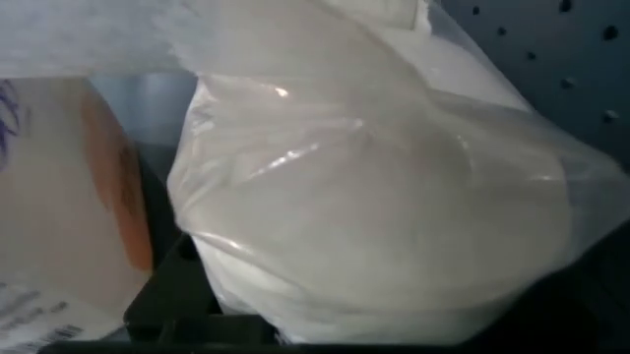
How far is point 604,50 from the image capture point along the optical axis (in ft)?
0.489

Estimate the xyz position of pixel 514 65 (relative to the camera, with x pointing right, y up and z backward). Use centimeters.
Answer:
(11.8, 6.5, -18.9)

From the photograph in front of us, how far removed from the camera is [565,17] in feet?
0.535

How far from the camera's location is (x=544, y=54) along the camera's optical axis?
0.569ft

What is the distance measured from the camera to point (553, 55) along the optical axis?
16.9 centimetres

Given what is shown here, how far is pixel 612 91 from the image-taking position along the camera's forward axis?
14.8 cm

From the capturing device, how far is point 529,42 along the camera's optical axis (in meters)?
0.181

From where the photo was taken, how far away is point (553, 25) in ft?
0.553

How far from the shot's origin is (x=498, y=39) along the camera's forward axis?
0.197m

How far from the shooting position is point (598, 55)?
151 mm
